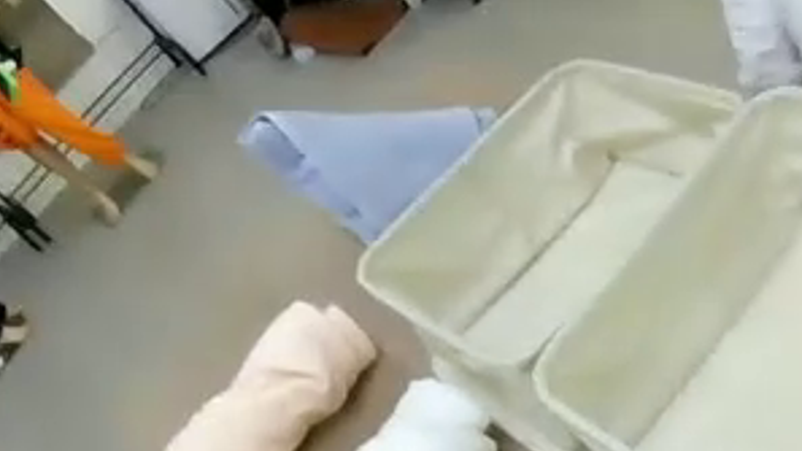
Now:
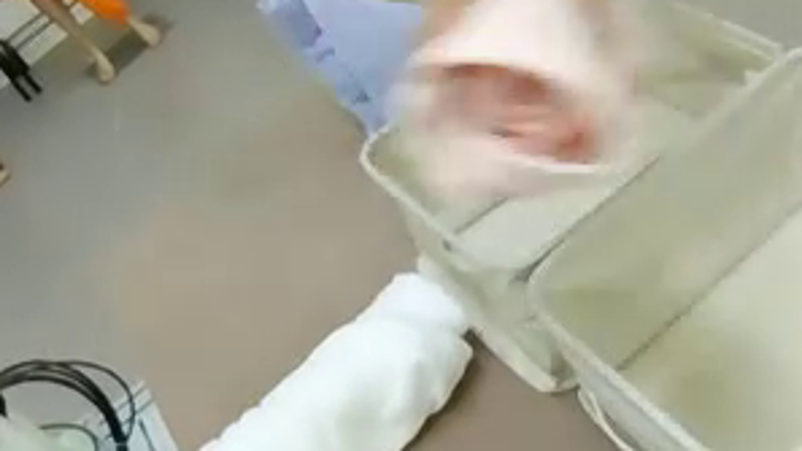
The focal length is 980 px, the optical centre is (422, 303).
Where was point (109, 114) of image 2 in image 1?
[120, 255]
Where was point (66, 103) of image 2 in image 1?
[77, 250]
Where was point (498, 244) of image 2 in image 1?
[501, 339]
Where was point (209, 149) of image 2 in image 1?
[223, 274]
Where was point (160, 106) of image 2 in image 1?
[169, 239]
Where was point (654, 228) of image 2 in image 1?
[647, 298]
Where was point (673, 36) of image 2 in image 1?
[639, 102]
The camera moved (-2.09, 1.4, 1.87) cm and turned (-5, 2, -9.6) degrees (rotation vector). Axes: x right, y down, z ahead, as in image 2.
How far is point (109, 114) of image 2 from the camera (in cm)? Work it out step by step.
In image 1: (120, 255)
Lens distortion: too large to triangulate
Depth by eye: about 348.5 cm
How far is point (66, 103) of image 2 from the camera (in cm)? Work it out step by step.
In image 1: (77, 250)
Lens distortion: too large to triangulate
Depth by eye: about 374.3 cm
